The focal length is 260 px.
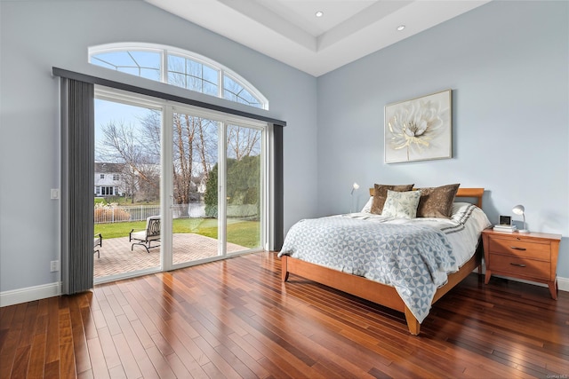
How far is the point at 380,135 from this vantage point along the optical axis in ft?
14.3

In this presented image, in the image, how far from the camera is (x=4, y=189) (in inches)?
95.8

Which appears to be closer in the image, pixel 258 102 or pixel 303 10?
pixel 303 10

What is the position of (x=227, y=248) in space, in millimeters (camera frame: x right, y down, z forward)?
(-901, 922, 4109)

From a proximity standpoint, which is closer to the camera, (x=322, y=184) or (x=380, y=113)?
(x=380, y=113)

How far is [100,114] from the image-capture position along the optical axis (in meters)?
3.03

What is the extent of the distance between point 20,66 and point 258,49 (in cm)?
299

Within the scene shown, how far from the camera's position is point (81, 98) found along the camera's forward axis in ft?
8.98

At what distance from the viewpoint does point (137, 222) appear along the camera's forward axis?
3318 mm

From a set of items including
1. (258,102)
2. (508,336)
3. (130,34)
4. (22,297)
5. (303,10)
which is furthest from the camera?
(258,102)

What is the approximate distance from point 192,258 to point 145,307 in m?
1.34

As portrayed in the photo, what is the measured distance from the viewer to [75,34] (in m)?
2.78

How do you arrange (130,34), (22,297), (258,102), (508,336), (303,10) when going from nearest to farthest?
1. (508,336)
2. (22,297)
3. (130,34)
4. (303,10)
5. (258,102)

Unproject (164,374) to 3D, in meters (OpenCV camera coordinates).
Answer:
(-0.70, 1.09, 1.54)

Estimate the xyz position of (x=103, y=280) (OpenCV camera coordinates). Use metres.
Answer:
(-2.08, 1.04, 3.01)

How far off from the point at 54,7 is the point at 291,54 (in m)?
3.08

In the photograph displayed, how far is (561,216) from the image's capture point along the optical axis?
9.22 feet

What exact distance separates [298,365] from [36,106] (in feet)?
10.9

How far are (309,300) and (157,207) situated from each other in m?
2.28

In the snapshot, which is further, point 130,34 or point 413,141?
point 413,141

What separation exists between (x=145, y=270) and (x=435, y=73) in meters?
4.79

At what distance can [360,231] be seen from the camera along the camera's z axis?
2420 millimetres

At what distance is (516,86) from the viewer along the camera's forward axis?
3.09m
